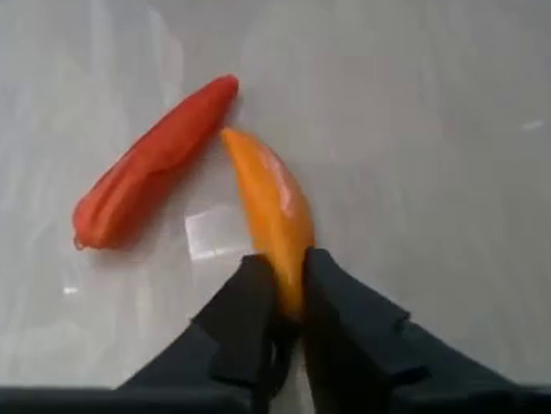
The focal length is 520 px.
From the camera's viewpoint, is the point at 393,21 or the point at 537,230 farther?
the point at 393,21

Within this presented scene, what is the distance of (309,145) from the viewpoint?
0.115 m

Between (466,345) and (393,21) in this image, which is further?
(393,21)

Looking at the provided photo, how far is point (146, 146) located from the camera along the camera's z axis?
0.364 ft

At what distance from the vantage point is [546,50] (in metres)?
0.118

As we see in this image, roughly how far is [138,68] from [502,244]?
9.4 cm

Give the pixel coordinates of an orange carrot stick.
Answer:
(268, 217)

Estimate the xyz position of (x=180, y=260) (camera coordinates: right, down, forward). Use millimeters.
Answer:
(-20, 11, 106)

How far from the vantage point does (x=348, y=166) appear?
11.1cm

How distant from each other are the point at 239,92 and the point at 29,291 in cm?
6.5

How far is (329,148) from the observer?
0.114 metres

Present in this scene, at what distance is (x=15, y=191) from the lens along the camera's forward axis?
0.118 metres

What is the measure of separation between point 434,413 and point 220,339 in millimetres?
29

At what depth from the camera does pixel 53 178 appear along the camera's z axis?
119mm

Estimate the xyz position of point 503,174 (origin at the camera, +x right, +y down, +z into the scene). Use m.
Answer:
(0.045, -0.007, 0.106)

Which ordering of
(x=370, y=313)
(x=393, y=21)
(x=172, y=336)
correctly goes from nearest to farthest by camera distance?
(x=370, y=313) < (x=172, y=336) < (x=393, y=21)

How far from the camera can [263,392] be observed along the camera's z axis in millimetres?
66

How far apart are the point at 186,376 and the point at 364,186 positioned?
6.1 centimetres
